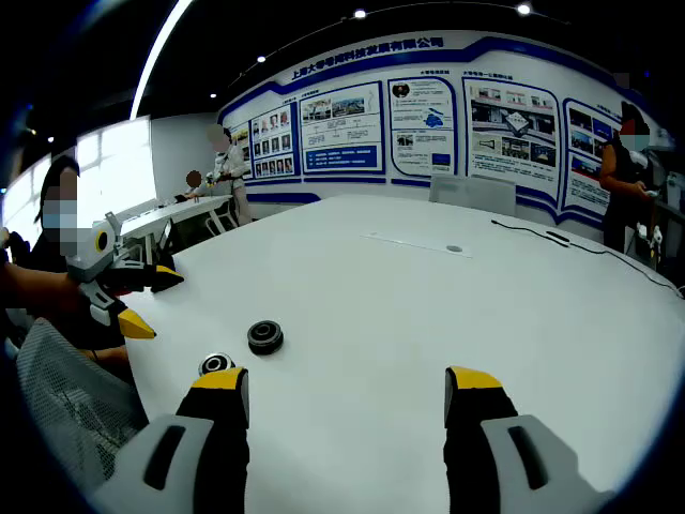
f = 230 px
Distance (the spot at pixel x=199, y=146, the spot at pixel x=404, y=297) (inches) = 177.5
depth of the spot at pixel x=404, y=297 (inches) = 12.9
direct distance the spot at pixel x=502, y=261–the spot at pixel x=387, y=130 (inches) = 80.9
the spot at pixel x=502, y=261 camera range (inches) = 16.4
farther one between the spot at pixel x=319, y=222 and the spot at pixel x=387, y=130 = spot at pixel x=387, y=130
